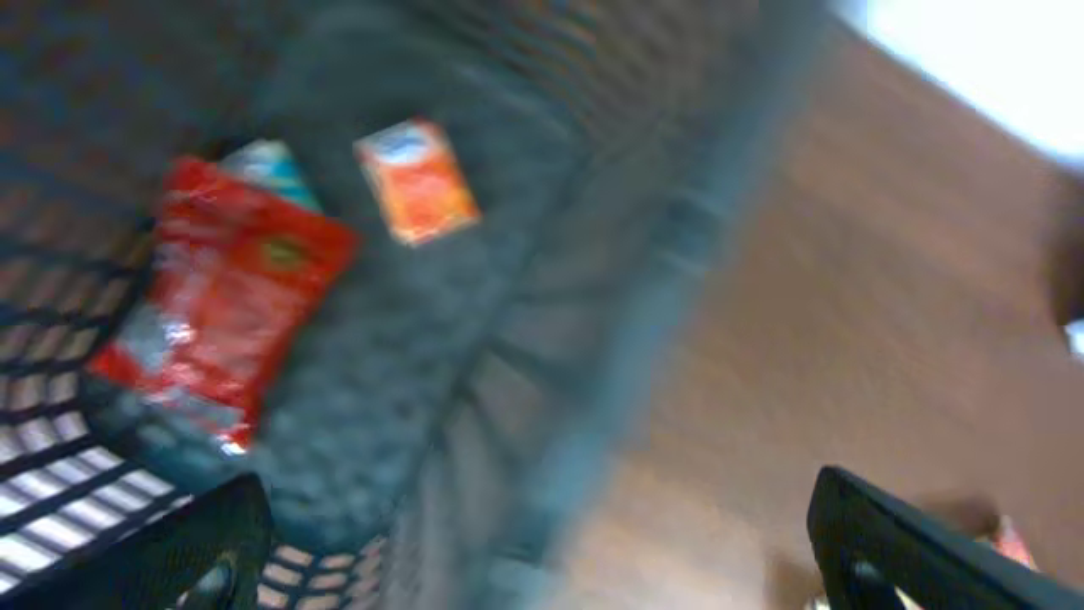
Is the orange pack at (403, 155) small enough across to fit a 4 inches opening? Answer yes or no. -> yes
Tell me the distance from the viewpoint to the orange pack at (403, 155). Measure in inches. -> about 14.8 inches
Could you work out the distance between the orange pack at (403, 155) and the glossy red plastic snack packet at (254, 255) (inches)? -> about 4.6 inches
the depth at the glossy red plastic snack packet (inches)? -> about 13.6 inches
